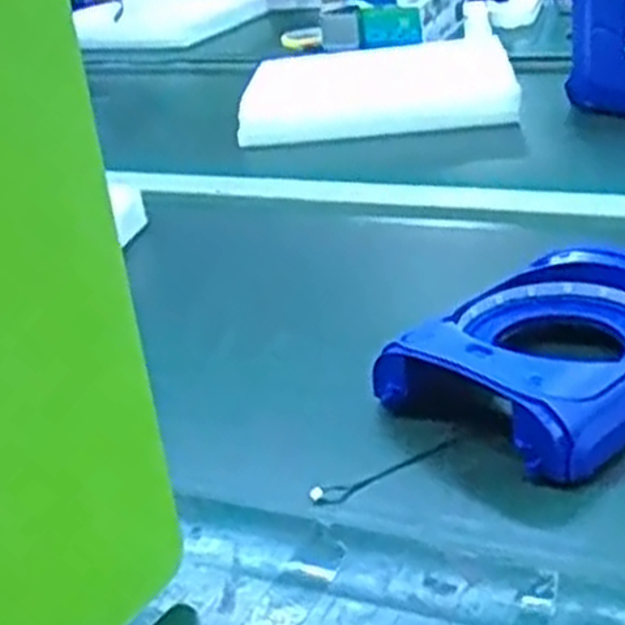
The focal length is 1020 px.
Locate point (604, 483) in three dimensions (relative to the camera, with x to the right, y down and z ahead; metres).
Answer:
(0.176, 0.103, 0.609)

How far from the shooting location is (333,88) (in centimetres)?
128.7

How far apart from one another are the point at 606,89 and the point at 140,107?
73.0cm

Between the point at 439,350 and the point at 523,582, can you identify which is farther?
the point at 439,350

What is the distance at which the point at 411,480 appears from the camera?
2.085ft

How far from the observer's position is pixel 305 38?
1.568m

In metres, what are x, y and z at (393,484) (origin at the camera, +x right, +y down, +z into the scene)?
(0.050, 0.107, 0.633)

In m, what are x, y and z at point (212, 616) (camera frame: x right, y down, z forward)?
(-0.053, 0.160, 0.541)

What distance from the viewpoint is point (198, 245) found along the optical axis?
1.022m

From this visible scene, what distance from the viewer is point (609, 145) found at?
1.169 m

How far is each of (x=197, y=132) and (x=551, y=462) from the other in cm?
122.6

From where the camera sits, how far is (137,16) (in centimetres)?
176.5

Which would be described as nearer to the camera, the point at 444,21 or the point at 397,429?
the point at 397,429

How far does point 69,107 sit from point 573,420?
0.347m

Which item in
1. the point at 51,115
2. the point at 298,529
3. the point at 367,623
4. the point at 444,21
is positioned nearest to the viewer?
the point at 51,115

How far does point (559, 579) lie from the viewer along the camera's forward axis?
532mm

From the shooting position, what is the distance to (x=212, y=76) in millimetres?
1646

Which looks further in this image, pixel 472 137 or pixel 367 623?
pixel 472 137

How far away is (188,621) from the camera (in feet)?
1.819

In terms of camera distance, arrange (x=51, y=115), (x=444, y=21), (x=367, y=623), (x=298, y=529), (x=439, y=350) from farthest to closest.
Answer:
(x=444, y=21) > (x=439, y=350) > (x=298, y=529) > (x=367, y=623) > (x=51, y=115)

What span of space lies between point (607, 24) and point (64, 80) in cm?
81.5

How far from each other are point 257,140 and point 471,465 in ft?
2.170

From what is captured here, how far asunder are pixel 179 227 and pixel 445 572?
22.57 inches
